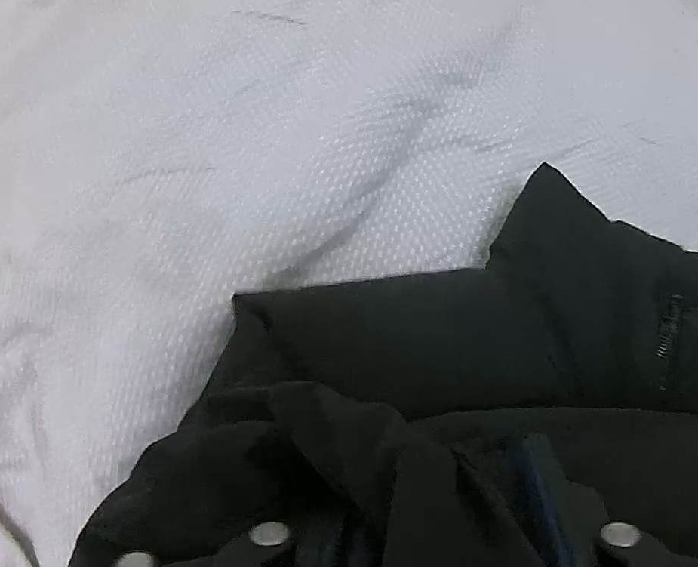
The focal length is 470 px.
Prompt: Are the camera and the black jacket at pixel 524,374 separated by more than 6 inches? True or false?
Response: True.

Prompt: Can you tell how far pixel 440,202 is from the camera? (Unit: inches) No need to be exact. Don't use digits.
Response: Eleven inches.

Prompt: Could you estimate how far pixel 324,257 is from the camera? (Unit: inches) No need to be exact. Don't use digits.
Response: Ten inches.

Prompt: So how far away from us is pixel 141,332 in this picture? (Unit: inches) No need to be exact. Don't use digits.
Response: Nine inches.

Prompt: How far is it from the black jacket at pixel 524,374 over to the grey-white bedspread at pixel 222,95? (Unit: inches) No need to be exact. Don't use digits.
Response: Nine inches.

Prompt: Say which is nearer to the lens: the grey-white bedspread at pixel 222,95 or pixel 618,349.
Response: Pixel 618,349.

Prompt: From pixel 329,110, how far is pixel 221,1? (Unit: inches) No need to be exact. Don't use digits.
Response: Five inches.

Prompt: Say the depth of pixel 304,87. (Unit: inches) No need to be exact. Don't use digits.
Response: Eleven inches.

